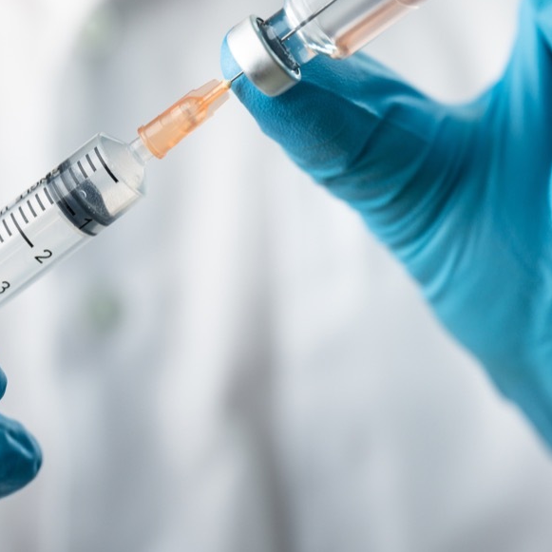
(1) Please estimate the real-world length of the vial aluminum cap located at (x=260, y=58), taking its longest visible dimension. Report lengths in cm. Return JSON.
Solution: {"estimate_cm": 1.3}
